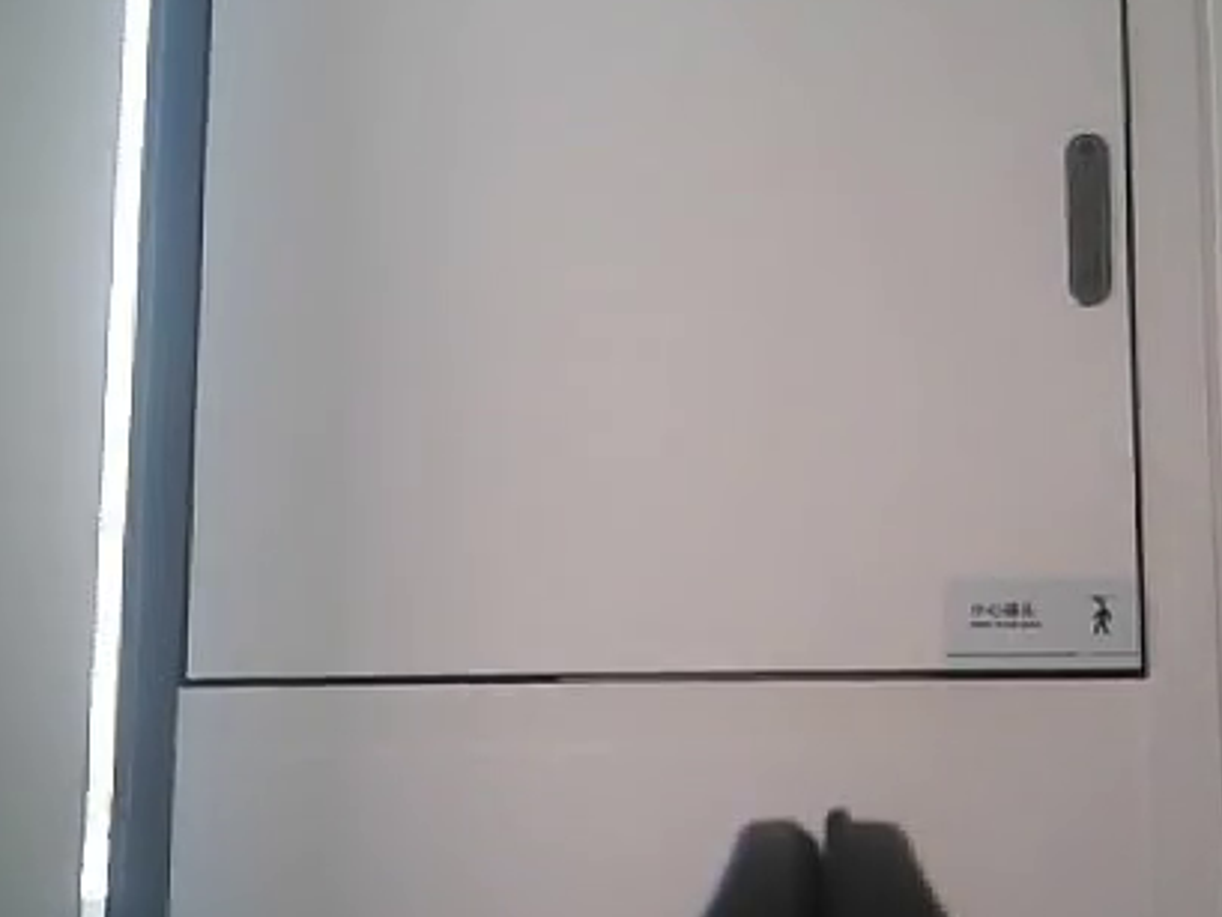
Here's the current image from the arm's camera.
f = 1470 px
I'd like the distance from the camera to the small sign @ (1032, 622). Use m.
1.121 m
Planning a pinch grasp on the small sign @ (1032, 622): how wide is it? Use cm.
6.8 cm
